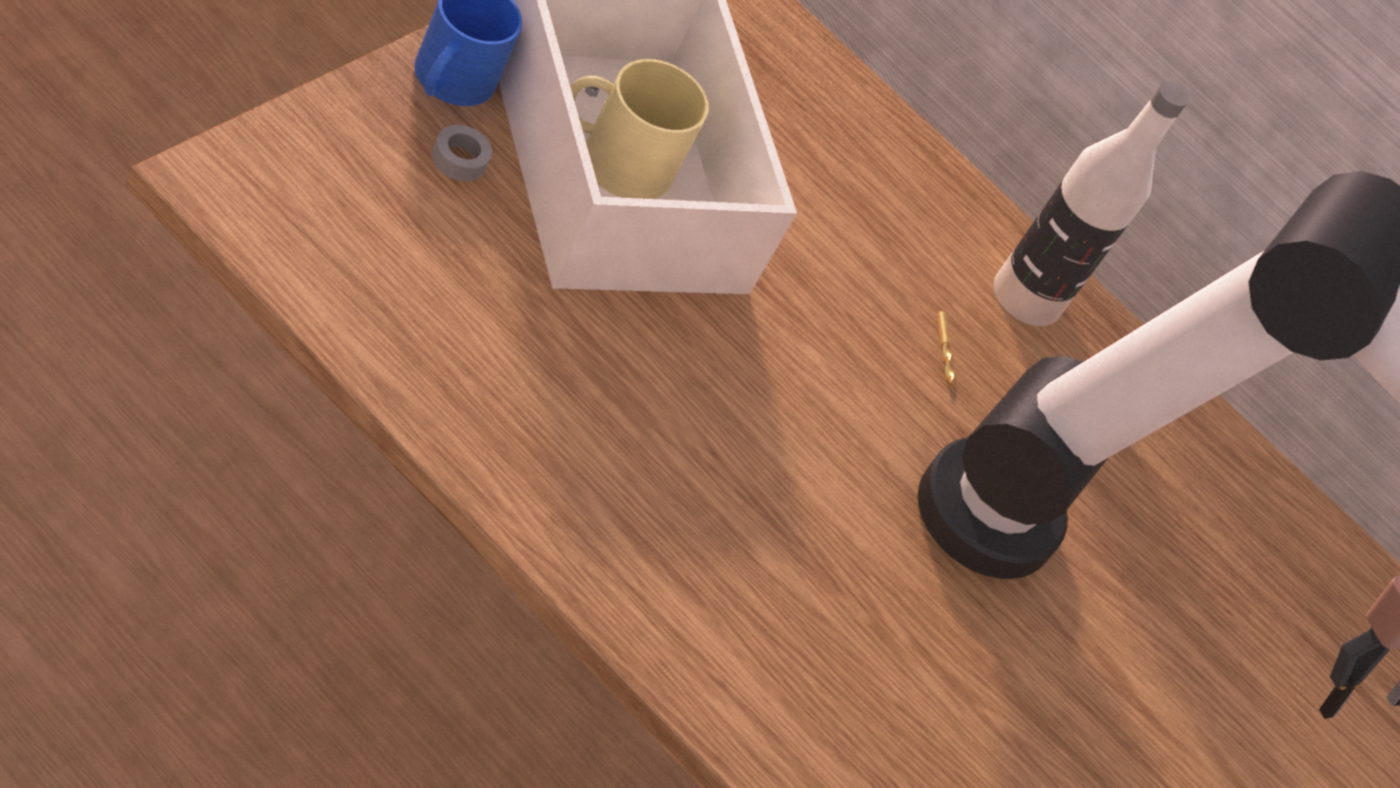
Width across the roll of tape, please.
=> Maybe 0.05m.
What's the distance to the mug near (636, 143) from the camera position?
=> Somewhere near 2.33m.
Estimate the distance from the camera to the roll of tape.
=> Roughly 2.34m.
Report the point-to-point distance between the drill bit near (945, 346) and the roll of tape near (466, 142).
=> Best guess: 0.50m.
